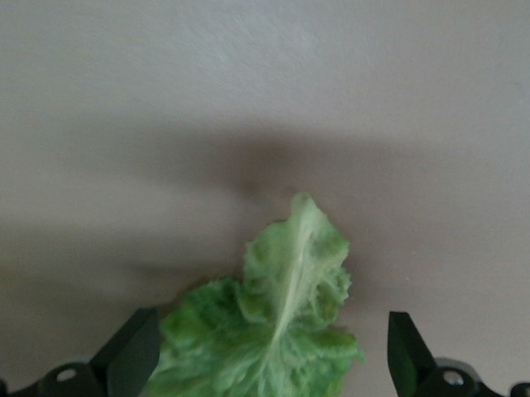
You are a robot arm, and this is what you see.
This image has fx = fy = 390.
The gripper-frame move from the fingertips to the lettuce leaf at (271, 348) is 0.6 cm left, 4.0 cm down and 4.6 cm forward.
